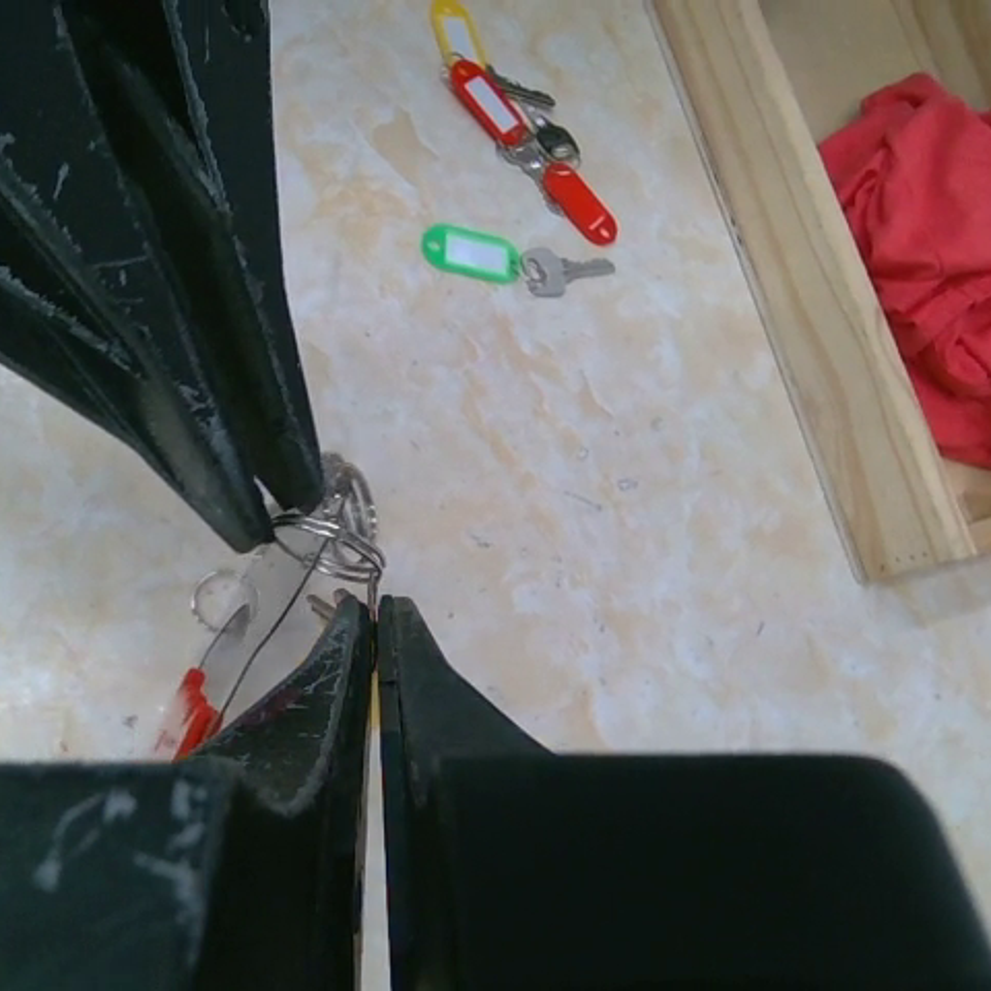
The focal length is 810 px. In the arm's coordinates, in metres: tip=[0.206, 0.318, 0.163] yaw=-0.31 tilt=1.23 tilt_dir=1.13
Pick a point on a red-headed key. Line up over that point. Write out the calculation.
Red-headed key: at (488, 104)
Where the gripper would land: (232, 689)
Offset right in the image ~ 0.100 m
Offset up in the image ~ 0.282 m
Image right, in the arm's axes = (cos(yaw), sin(yaw)) = (cos(-0.31), sin(-0.31)) = (0.952, -0.305)
Image up, in the arm's axes = (-sin(yaw), cos(yaw)) = (0.305, 0.952)
Move = offset right * image right + offset up * image up = 0.100 * (0.952, -0.305) + 0.282 * (0.305, 0.952) = (0.181, 0.238) m
Goal = tip + move = (0.206, 0.318) + (0.181, 0.238) = (0.387, 0.556) m
Distance to move = sqrt(0.181**2 + 0.238**2) = 0.299 m
Lined up before moving (within 0.02 m)? 0.299 >= 0.02, so no
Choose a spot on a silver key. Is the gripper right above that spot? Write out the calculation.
Silver key: at (548, 273)
Where the gripper would land: (232, 689)
Offset right in the image ~ 0.132 m
Offset up in the image ~ 0.198 m
Image right, in the arm's axes = (cos(yaw), sin(yaw)) = (cos(-0.31), sin(-0.31)) = (0.952, -0.305)
Image up, in the arm's axes = (-sin(yaw), cos(yaw)) = (0.305, 0.952)
Move = offset right * image right + offset up * image up = 0.132 * (0.952, -0.305) + 0.198 * (0.305, 0.952) = (0.186, 0.148) m
Goal = tip + move = (0.206, 0.318) + (0.186, 0.148) = (0.392, 0.466) m
Distance to move = sqrt(0.186**2 + 0.148**2) = 0.238 m
Lined up (within 0.02 m)? 0.238 >= 0.02, so no
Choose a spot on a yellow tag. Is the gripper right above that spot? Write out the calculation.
Yellow tag: at (469, 50)
Where the gripper would land: (232, 689)
Offset right in the image ~ 0.093 m
Offset up in the image ~ 0.317 m
Image right, in the arm's axes = (cos(yaw), sin(yaw)) = (cos(-0.31), sin(-0.31)) = (0.952, -0.305)
Image up, in the arm's axes = (-sin(yaw), cos(yaw)) = (0.305, 0.952)
Move = offset right * image right + offset up * image up = 0.093 * (0.952, -0.305) + 0.317 * (0.305, 0.952) = (0.185, 0.273) m
Goal = tip + move = (0.206, 0.318) + (0.185, 0.273) = (0.391, 0.591) m
Distance to move = sqrt(0.185**2 + 0.273**2) = 0.330 m
Lined up (within 0.02 m)? 0.330 >= 0.02, so no
